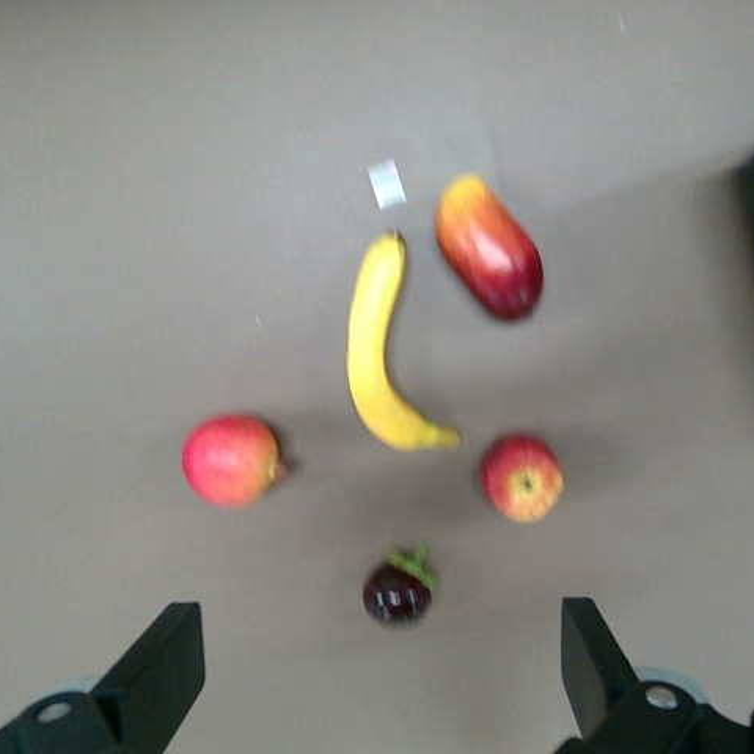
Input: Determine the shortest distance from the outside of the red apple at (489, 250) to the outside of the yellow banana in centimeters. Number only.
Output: 2.7
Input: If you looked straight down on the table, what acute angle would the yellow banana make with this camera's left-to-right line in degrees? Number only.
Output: 73
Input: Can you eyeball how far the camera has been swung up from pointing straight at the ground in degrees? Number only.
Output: 12
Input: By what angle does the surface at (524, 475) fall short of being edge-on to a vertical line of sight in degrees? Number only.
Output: 71
